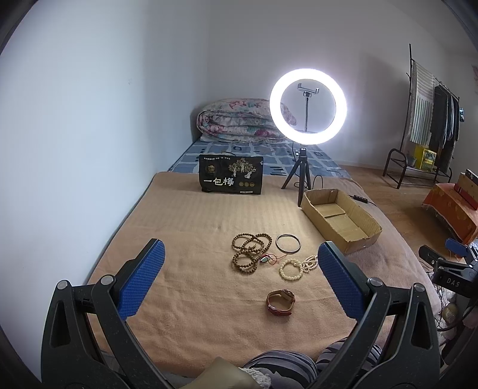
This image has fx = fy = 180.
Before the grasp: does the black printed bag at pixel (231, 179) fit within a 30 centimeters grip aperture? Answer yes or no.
Yes.
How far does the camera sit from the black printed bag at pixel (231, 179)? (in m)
The depth is 0.675 meters.
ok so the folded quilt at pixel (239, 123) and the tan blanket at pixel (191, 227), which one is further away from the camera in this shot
The folded quilt sits farther back.
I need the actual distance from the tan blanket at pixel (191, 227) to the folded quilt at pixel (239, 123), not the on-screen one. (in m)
It comes to 0.996 meters.
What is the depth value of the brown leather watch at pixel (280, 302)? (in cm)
That's 32.2 centimeters.
